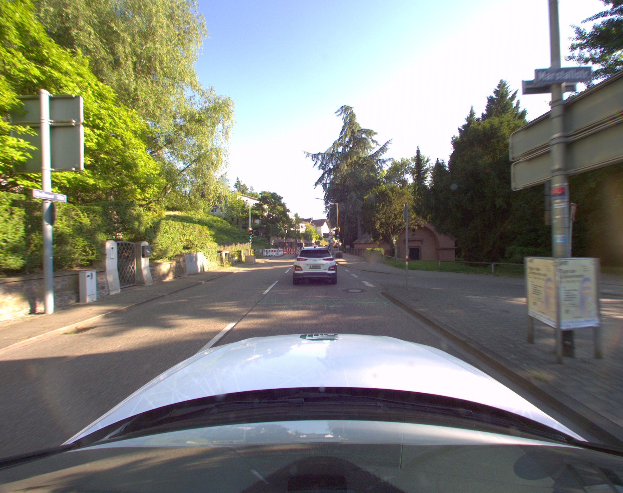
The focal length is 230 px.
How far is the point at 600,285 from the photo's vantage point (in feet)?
28.5

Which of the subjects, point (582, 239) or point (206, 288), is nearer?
point (206, 288)

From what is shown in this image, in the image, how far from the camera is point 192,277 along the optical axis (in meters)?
12.6

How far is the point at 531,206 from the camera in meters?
10.9

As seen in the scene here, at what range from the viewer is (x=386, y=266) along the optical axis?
1642 cm

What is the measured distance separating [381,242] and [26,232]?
24.2 m

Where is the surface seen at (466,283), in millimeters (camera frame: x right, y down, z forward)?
(6312, 1580, 9745)

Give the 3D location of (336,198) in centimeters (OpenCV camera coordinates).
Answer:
(355, -783, 4007)

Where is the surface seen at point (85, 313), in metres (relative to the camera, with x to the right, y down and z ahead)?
(-5.88, 1.72, 5.97)

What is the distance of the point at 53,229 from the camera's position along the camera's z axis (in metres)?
5.95

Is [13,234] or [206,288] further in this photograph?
[206,288]

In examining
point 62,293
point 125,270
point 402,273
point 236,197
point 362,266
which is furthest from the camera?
point 236,197

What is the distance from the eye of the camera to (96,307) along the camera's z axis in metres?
6.54

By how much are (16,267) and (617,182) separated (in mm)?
20033

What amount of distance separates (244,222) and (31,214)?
58.1 m

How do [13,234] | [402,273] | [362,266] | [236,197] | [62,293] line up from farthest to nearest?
1. [236,197]
2. [362,266]
3. [402,273]
4. [62,293]
5. [13,234]

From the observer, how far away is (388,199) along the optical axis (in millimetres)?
20083

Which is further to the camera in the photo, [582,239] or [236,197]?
[236,197]

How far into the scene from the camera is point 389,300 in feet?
21.7

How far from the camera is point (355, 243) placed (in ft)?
118

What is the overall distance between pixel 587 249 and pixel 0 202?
1505 inches

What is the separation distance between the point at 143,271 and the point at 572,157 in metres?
12.8

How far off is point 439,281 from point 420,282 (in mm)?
1075
